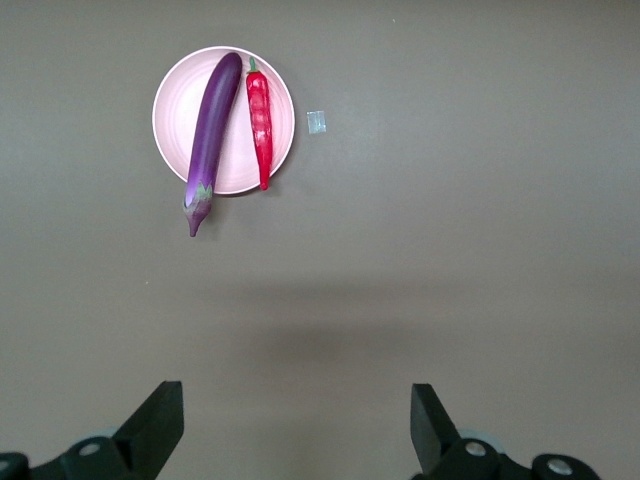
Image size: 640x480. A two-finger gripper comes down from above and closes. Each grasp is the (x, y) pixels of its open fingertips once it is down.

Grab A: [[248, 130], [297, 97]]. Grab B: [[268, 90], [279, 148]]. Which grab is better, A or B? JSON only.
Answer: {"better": "A", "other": "too_narrow"}

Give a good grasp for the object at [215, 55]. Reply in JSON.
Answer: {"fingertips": [[246, 125], [302, 113]]}

